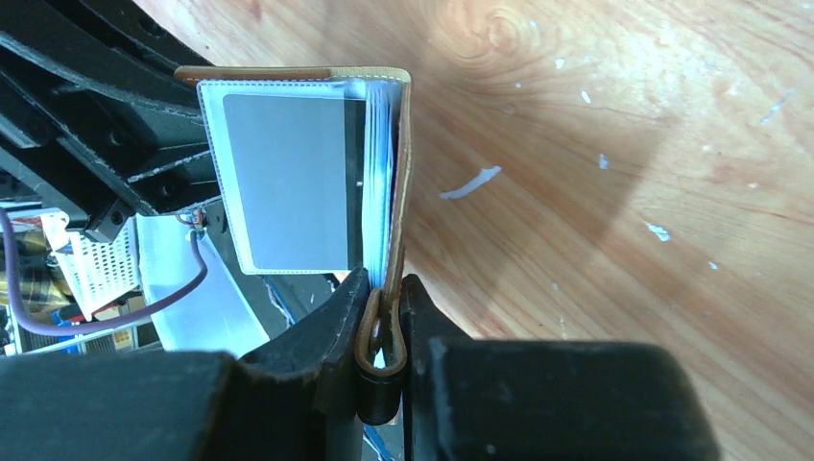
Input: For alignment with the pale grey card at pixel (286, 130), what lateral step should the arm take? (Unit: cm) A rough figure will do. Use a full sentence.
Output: The side-to-side move that centers the gripper on the pale grey card is 4 cm to the left.
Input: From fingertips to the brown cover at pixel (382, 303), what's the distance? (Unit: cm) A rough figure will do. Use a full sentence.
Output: The distance from the fingertips to the brown cover is 3 cm.
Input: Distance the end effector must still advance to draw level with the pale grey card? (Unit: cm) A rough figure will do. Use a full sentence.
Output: Along the tool axis, the pale grey card sits beyond the tool tip by 4 cm.
